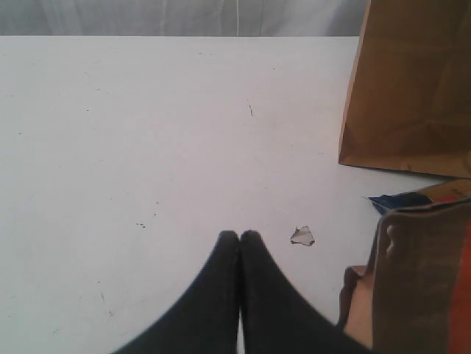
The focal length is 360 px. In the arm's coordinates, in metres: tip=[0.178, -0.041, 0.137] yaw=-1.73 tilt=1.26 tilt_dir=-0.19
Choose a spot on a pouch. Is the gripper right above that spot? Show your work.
Pouch: pixel (424, 283)
Where the gripper would land: below the picture
Offset right in the picture ≈ 0.074 m
Offset up in the picture ≈ 0.008 m
Picture right, in the arm's axes = (cos(yaw), sin(yaw)) = (cos(-1.73), sin(-1.73)) = (-0.159, -0.987)
Picture up, in the arm's axes = (-sin(yaw), cos(yaw)) = (0.987, -0.159)
Move = offset right × picture right + offset up × picture up = 0.074 × (-0.159, -0.987) + 0.008 × (0.987, -0.159) = (-0.004, -0.074) m
New position = tip + move = (0.178, -0.041) + (-0.004, -0.074) = (0.174, -0.115) m
Length of the move = √((-0.004)² + (-0.074)²) = 0.074 m
Lined up (within 0.02 m)? 0.074 ≥ 0.02, so no
